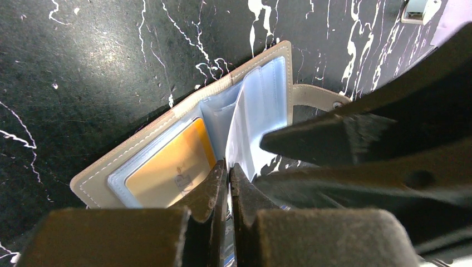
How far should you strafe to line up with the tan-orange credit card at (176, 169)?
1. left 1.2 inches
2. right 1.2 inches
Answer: 1.
